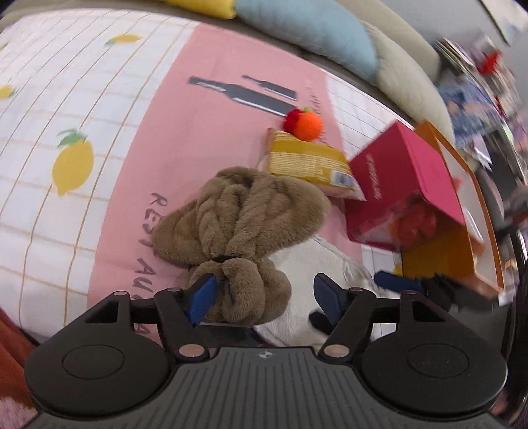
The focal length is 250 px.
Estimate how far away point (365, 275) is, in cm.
27.7
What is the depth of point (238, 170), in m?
0.207
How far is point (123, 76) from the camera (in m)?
0.254
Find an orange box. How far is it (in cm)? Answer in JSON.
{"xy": [462, 231], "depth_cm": 24.8}
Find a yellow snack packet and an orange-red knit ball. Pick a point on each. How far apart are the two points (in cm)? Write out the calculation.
Yellow snack packet: at (306, 162), depth: about 26.6 cm
Orange-red knit ball: at (305, 123), depth: about 31.2 cm
Difference across the image: about 6.6 cm
Depth difference = 31.2 - 26.6 = 4.6 cm
Straight-line distance = sqrt(difference across the image^2 + depth difference^2) = sqrt(6.6^2 + 4.6^2) = 8.0 cm
